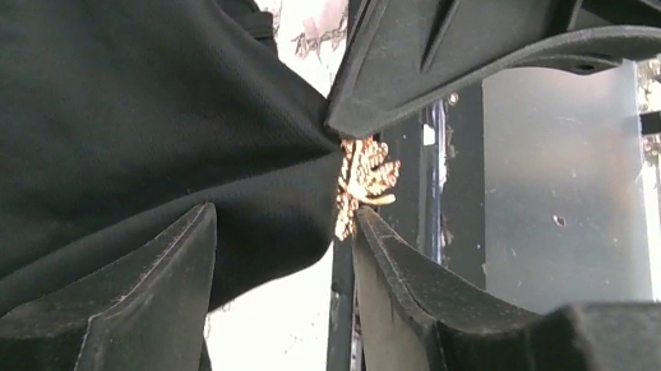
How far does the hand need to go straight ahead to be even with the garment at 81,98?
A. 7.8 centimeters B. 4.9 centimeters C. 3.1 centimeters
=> A. 7.8 centimeters
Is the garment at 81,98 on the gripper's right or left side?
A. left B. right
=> A. left
